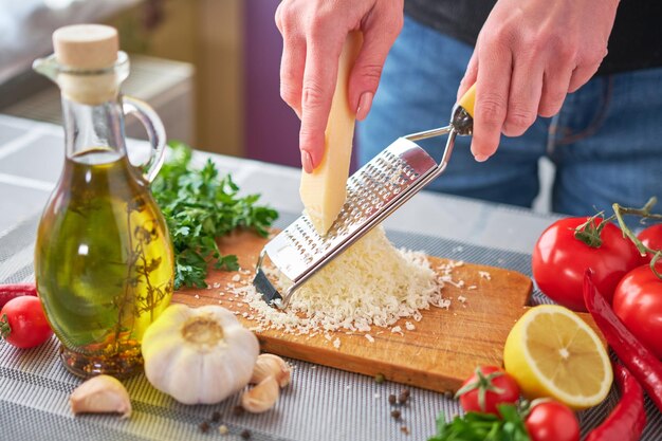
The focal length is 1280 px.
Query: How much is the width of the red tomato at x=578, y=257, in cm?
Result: That'd be about 7.5 centimetres.
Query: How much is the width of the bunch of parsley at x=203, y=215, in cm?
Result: That'd be about 10.1 centimetres.
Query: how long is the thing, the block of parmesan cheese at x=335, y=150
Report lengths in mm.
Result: Around 139 millimetres, longest side.
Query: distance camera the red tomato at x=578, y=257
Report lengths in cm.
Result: The camera is 88.5 centimetres from the red tomato at x=578, y=257.
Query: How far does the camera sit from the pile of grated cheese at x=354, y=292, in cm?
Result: Around 88.5 centimetres.
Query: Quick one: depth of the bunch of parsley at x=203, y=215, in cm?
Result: Roughly 96.0 centimetres from the viewpoint.
